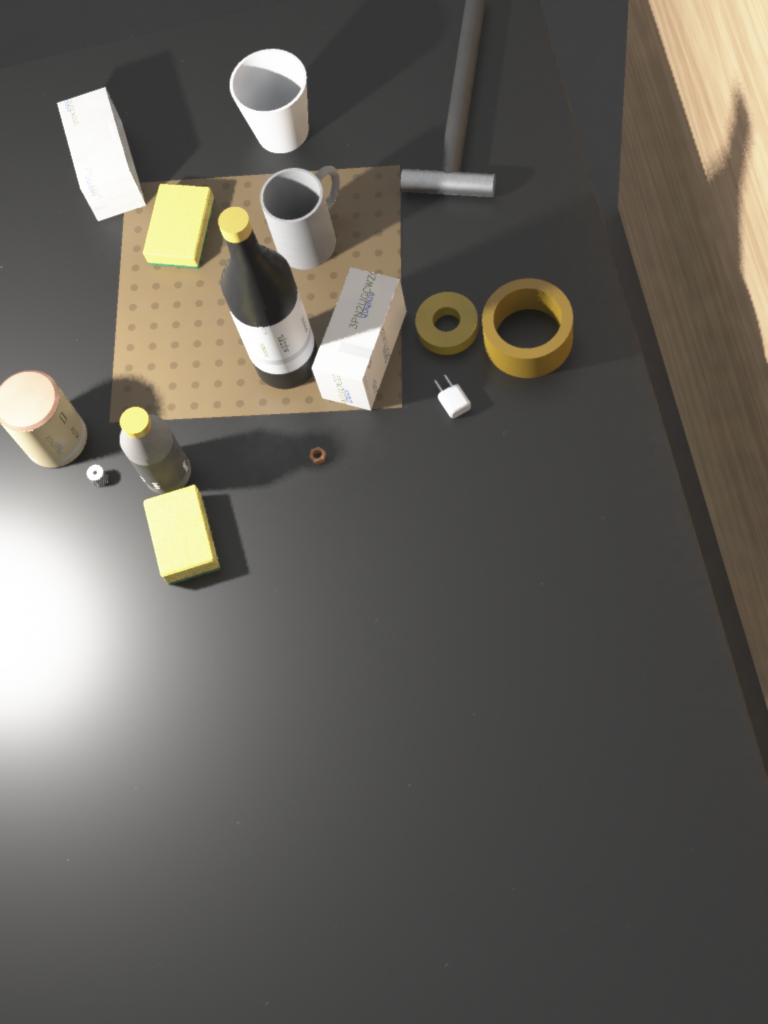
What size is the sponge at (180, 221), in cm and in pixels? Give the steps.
Actual size ≈ 10.3 cm
Edge pixels: (170, 266), (188, 186)
Size in pixels = √((188 − 170)² + (266 − 186)²) = 82 px
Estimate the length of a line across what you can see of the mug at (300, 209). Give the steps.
Actual size ≈ 11.8 cm
Edge pixels: (300, 169), (300, 268)
Size in pixels = 268 − 169 = 99 px
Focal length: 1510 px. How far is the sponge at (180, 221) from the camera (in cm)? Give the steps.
Depth = focal length × actual size / size in pixels = 1510 × 10.3 / 82 = 189.7 cm
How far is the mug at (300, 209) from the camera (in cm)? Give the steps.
Depth = focal length × actual size / size in pixels = 1510 × 11.8 / 99 = 180.0 cm
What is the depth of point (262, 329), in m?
1.605
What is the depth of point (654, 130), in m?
2.116
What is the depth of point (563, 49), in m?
2.708
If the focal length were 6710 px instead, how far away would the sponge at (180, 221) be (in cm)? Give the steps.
Depth = focal length × actual size / size in pixels = 6710 × 10.3 / 82 = 842.8 cm
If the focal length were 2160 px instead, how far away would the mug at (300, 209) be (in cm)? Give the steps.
Depth = focal length × actual size / size in pixels = 2160 × 11.8 / 99 = 257.5 cm
